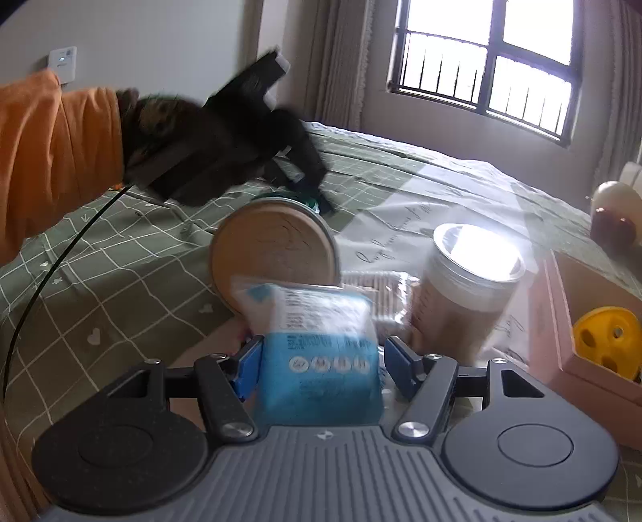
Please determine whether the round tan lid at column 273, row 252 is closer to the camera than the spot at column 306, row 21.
Yes

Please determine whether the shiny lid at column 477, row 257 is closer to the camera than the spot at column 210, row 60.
Yes

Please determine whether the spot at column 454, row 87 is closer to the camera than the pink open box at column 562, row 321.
No

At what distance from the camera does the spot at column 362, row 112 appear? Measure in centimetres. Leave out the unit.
208.1

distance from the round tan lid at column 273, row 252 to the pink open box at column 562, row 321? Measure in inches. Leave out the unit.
9.8

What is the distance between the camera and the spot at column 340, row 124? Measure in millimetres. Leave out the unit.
2108

